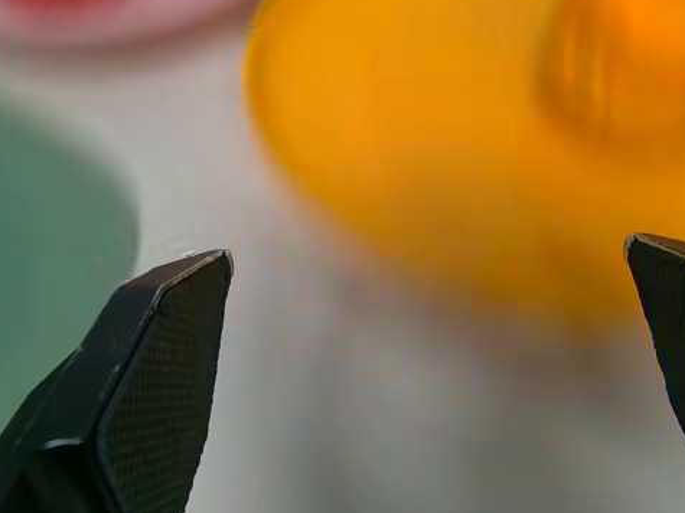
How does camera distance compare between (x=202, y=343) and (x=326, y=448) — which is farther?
(x=326, y=448)

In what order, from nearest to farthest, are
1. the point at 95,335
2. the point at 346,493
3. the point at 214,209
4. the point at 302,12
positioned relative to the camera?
1. the point at 95,335
2. the point at 346,493
3. the point at 214,209
4. the point at 302,12

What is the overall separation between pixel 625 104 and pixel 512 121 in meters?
0.036

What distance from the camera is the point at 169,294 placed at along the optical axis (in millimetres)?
76

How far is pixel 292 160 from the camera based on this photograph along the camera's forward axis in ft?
0.589

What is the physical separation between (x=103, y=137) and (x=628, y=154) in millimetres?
174

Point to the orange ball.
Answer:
[653,33]

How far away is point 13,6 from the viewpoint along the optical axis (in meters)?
0.223

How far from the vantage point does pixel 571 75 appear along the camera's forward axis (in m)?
0.186

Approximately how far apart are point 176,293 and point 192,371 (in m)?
0.012

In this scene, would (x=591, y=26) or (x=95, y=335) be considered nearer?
(x=95, y=335)

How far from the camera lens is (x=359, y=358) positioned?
0.477 ft

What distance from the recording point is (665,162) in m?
0.169

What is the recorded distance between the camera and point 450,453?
13.2 centimetres

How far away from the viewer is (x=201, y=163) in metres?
0.186

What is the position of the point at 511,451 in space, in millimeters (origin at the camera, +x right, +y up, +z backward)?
(38, -44, -128)

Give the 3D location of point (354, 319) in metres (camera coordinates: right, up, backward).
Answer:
(0.003, -0.016, -0.150)

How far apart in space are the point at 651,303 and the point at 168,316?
76 millimetres
